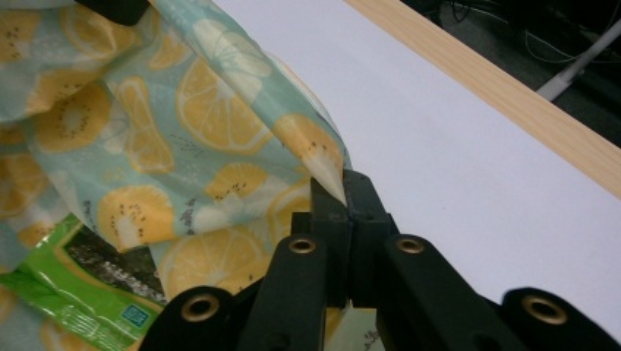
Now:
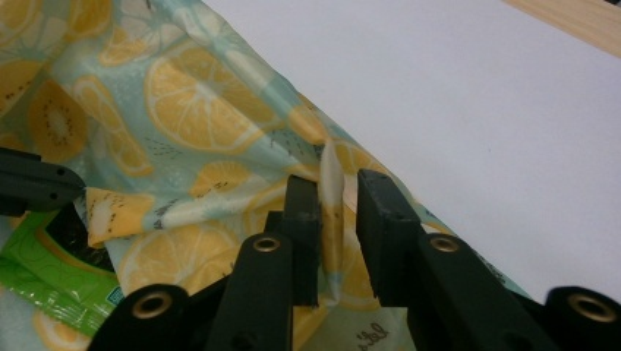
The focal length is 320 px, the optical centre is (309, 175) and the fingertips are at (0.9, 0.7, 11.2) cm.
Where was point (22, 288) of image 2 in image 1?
[38, 301]
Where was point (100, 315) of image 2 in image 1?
[113, 329]
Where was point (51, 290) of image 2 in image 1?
[67, 304]
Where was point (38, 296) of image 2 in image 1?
[53, 309]
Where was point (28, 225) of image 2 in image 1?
[44, 243]
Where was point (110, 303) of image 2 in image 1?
[124, 319]
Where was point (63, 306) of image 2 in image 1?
[78, 319]
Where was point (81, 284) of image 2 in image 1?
[97, 300]
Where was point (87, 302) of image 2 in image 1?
[102, 316]
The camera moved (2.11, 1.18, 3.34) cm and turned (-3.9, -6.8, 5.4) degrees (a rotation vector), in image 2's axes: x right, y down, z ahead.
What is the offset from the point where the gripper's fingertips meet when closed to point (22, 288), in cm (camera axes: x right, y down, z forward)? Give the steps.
Match in image 1: (38, 301)
Lens distortion: small
Without the rotation = (38, 301) rotated by (3.9, 6.8, -5.4) degrees = (113, 288)
Parallax in x = 113 − 22 = 91 px
Pixels from centre = 113 − 309 = -196 px
Depth = (focal length × move right − pixels from centre × move ahead) ÷ parallax = (320 × 2.11 − (-196) × 3.34) ÷ 91 = (675.2 − (-654.64)) ÷ 91 = 1329.84 ÷ 91 = 14.6 cm
Right of the camera ≈ -13.2 cm
Down from the camera ≈ 5.3 cm
From the fingertips = (right, down, depth) − fingertips = (-13.2, 5.3, 14.6) − (0.9, 0.7, 11.2) = (-14.1, 4.6, 3.4) cm
Between the fingers? no
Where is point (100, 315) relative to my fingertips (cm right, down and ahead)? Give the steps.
Match in image 1: (113, 329)
Lens distortion: small
Without the rotation = (113, 329) rotated by (3.9, 6.8, -5.4) degrees = (179, 309)
Parallax in x = 179 − 100 = 79 px
Pixels from centre = 179 − 309 = -130 px
Depth = (focal length × move right − pixels from centre × move ahead) ÷ parallax = (320 × 2.11 − (-130) × 3.34) ÷ 79 = (675.2 − (-434.2)) ÷ 79 = 1109.4 ÷ 79 = 14.0 cm
Right of the camera ≈ -9.3 cm
Down from the camera ≈ 6.3 cm
From the fingertips = (right, down, depth) − fingertips = (-9.3, 6.3, 14.0) − (0.9, 0.7, 11.2) = (-10.2, 5.6, 2.8) cm
Between the fingers? no
